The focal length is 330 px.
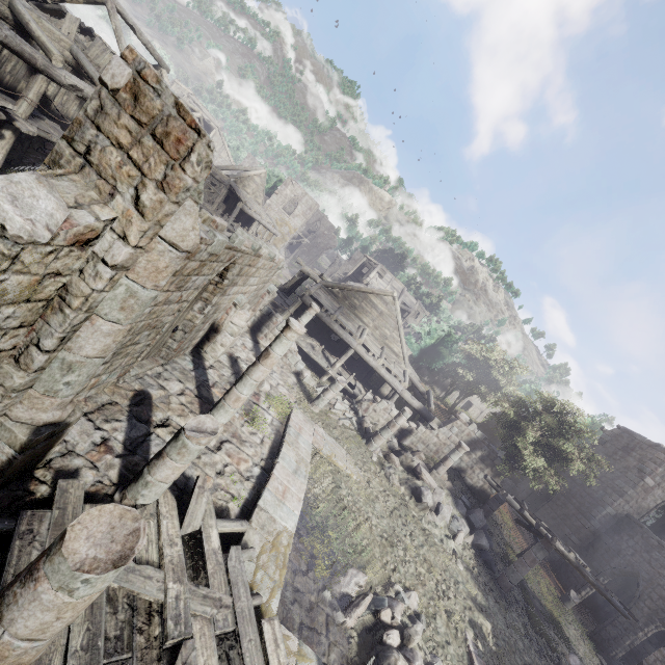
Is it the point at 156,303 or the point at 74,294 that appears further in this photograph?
the point at 156,303

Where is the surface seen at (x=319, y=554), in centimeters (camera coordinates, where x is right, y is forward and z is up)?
(-37, 937, -625)

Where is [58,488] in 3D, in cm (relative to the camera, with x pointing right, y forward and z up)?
(-436, 529, -249)

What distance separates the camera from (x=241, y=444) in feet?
32.9

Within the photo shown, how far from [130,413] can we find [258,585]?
4.76m

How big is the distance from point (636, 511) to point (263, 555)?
25.8 m

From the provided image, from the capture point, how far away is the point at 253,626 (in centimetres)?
558

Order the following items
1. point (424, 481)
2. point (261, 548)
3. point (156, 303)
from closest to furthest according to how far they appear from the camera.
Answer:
point (156, 303) → point (261, 548) → point (424, 481)

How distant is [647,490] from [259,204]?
40.7 meters

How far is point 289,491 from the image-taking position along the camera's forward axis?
9.41 m

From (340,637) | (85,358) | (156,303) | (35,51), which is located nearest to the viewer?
(85,358)

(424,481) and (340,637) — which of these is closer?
(340,637)

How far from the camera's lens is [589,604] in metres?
21.0

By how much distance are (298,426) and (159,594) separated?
8472mm

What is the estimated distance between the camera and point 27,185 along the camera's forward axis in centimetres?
303

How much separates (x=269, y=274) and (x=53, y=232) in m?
11.4

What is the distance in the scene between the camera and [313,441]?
13.7m

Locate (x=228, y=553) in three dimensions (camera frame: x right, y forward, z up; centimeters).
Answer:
(-200, 638, -424)

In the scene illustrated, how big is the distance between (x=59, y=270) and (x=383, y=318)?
808 inches

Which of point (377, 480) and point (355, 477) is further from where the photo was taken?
point (377, 480)

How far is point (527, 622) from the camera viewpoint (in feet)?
45.8

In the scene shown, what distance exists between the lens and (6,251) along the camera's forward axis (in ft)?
9.89

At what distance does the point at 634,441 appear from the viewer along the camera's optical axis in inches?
899
